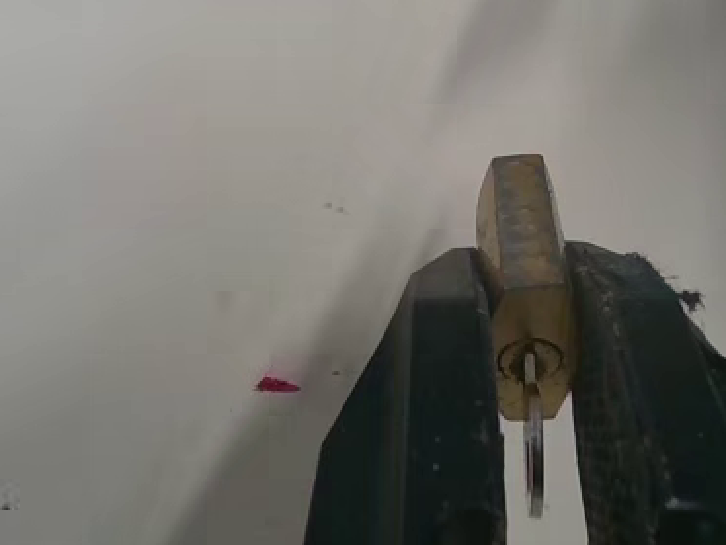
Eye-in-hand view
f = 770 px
The vector from the key @ [531, 444] to the point at [315, 47] has a length of 11.0cm.
The distance from the camera to the point at [233, 376] comes out to 13.1cm.
Along the camera's viewing axis, the point at [590, 284] is 8.3cm out.
Checking the key @ [531, 444] against the point at [315, 47], the farther from the camera turns out to be the point at [315, 47].
In the comparison between the point at [229, 419] and the point at [674, 2], the closer to the camera is the point at [229, 419].
